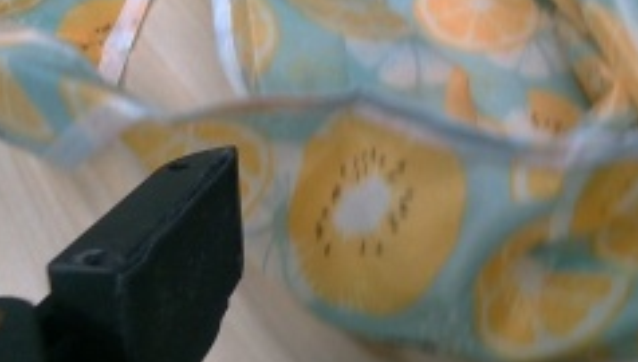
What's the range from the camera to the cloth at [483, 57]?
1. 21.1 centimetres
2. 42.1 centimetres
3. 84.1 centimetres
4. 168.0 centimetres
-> 1.
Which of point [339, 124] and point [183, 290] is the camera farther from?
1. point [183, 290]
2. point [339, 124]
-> 2.
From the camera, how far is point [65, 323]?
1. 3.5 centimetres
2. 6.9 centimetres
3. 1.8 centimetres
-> 2.
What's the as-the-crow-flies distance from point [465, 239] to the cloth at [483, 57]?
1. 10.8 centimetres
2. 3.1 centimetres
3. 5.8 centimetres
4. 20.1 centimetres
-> 1.
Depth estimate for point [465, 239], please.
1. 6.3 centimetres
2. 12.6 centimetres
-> 2.
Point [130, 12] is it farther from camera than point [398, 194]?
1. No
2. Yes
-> 2.
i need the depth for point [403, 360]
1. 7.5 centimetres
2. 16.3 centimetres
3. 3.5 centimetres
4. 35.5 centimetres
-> 2.
